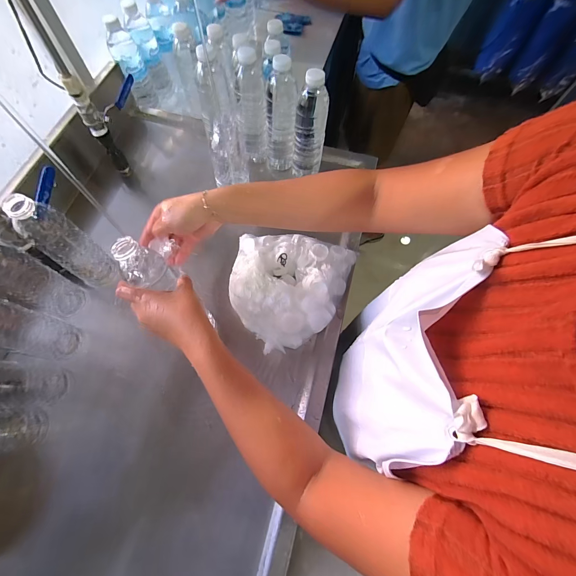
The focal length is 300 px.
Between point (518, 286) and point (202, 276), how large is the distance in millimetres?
474

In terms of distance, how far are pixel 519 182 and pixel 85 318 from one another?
64.2 centimetres

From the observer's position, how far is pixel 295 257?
20.37 inches

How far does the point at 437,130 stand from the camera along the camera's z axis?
2027 millimetres

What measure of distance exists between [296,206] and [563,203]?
0.897ft

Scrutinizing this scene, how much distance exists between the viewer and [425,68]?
0.834 meters

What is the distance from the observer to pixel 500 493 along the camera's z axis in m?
0.170

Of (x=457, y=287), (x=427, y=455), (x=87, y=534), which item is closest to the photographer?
(x=427, y=455)

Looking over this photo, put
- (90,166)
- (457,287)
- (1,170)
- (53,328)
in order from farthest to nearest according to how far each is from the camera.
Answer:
(90,166) → (1,170) → (53,328) → (457,287)

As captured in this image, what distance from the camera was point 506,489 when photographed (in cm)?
16.9

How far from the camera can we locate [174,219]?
0.387m

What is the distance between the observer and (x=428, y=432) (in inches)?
8.95

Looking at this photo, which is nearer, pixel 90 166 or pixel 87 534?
pixel 87 534

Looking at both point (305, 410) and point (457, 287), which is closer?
point (457, 287)

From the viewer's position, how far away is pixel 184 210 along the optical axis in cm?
38.2

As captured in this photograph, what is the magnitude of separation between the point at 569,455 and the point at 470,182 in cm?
22.7

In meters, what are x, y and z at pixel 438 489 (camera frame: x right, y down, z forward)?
(0.104, 0.139, 0.204)

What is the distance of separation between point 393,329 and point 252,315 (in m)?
0.233

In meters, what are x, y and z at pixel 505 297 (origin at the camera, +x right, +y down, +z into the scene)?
(0.165, 0.007, 0.224)

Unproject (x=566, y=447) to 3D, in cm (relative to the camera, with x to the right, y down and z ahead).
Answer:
(14.6, 8.4, 15.5)

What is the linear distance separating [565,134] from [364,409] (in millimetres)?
296

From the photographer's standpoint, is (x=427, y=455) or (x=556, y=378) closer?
(x=556, y=378)

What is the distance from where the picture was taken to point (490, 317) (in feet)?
0.756
